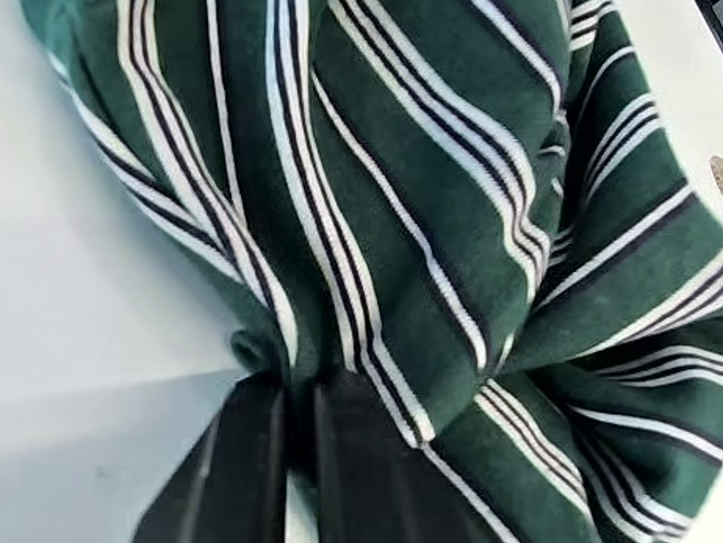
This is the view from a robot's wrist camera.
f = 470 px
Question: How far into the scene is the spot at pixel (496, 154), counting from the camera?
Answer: 113 mm

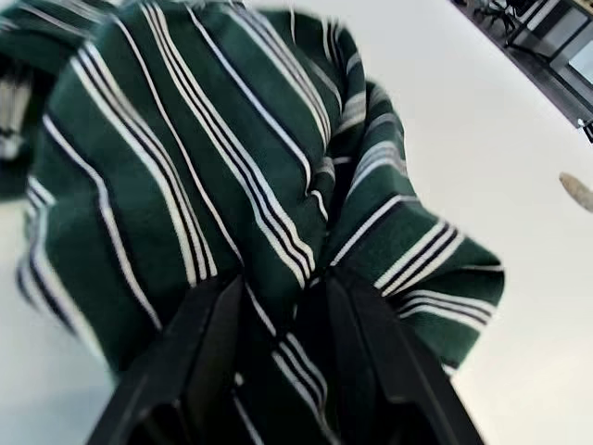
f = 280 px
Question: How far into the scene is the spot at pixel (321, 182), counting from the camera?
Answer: 112 mm

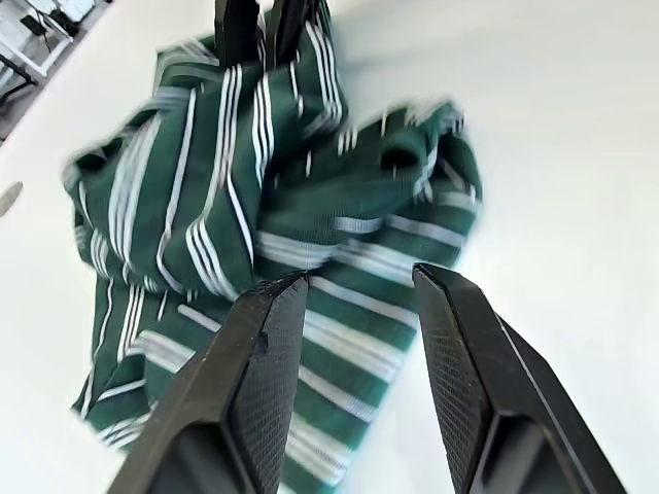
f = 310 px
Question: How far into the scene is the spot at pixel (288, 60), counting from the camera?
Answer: 192 mm

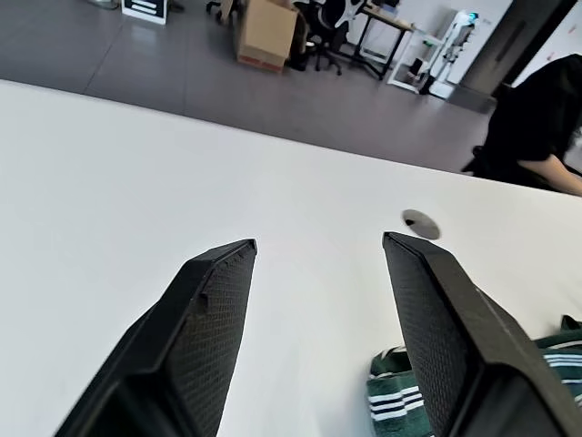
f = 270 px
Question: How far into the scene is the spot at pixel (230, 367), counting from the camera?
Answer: 80 mm

